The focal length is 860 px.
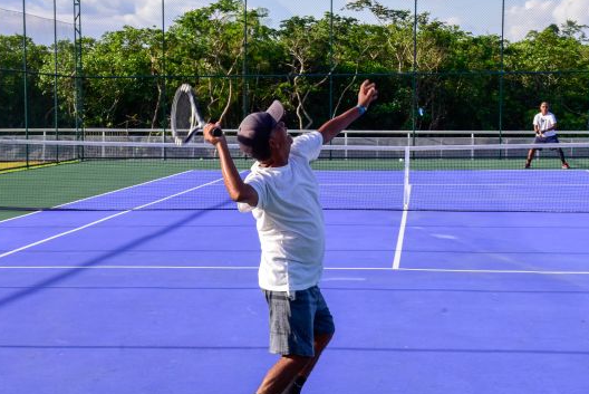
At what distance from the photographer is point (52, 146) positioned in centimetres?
2606

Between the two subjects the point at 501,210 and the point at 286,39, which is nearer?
the point at 501,210

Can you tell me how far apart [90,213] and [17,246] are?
3.43 meters

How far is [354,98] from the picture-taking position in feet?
99.6

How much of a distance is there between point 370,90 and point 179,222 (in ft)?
26.3

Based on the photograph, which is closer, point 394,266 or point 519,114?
point 394,266

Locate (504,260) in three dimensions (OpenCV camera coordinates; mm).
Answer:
(2343, 708, 9605)

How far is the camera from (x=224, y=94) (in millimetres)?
28278

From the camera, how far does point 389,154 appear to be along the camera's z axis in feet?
95.8

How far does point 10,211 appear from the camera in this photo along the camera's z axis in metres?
14.4

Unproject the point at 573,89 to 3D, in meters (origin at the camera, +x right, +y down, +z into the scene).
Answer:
(10.91, -4.18, 33.53)

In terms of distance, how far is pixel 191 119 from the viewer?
25.7 ft

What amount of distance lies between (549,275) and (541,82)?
82.1ft

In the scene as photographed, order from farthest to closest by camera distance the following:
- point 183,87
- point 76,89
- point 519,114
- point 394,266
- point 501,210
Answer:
point 519,114
point 76,89
point 501,210
point 394,266
point 183,87

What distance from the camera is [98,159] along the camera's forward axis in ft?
89.4

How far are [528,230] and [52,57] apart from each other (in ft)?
68.0

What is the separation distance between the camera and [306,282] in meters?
4.27

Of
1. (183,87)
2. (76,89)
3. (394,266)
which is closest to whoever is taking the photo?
(183,87)

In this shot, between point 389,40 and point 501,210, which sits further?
point 389,40

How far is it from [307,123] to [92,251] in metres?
20.3

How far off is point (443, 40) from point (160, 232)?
66.2 feet

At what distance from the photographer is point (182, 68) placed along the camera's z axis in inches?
1181

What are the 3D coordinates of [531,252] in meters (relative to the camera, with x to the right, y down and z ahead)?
(2.79, 0.66, 10.14)
